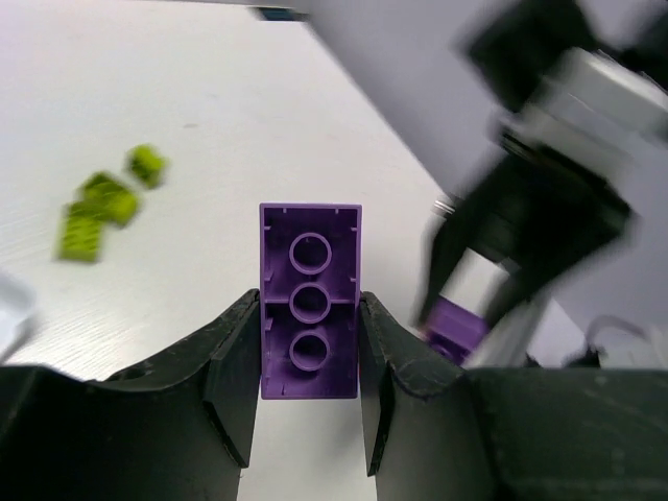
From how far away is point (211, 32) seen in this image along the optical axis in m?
0.618

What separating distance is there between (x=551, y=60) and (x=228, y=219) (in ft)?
1.120

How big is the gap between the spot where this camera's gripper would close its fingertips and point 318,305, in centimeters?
1.5

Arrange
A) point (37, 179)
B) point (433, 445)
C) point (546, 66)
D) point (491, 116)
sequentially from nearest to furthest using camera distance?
point (433, 445)
point (546, 66)
point (37, 179)
point (491, 116)

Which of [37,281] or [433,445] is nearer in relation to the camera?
[433,445]

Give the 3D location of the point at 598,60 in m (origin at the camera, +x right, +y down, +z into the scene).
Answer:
(0.115, -0.082, 0.170)

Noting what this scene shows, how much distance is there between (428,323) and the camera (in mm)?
256

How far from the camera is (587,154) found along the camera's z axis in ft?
0.682

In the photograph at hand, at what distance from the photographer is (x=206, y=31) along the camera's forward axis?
0.611m

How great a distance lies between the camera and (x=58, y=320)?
329 millimetres

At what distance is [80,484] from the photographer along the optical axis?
45mm

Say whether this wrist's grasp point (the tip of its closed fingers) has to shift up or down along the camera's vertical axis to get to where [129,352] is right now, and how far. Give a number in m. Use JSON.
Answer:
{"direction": "down", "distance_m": 0.066}

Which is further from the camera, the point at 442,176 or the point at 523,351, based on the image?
the point at 442,176

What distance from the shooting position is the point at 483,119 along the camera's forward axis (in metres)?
0.724

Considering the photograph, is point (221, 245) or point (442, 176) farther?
point (442, 176)

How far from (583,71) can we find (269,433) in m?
0.356

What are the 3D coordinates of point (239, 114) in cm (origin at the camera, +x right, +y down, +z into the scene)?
(-11.9, -19.3, 56.3)

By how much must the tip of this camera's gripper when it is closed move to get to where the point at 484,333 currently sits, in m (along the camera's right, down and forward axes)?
(0.103, 0.032, 0.102)

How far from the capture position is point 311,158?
60.0 centimetres

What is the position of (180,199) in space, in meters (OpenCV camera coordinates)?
(-0.159, -0.059, 0.446)

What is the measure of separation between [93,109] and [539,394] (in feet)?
1.704

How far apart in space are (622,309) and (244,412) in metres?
0.816

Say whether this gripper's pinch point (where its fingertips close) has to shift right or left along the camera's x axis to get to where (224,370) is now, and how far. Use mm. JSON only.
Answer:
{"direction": "left", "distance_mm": 17}

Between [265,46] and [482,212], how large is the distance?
57.8cm

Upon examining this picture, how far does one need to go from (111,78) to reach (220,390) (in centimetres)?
50.5

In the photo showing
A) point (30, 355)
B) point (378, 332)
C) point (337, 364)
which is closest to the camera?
point (378, 332)

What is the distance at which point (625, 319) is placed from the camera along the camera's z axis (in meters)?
0.720
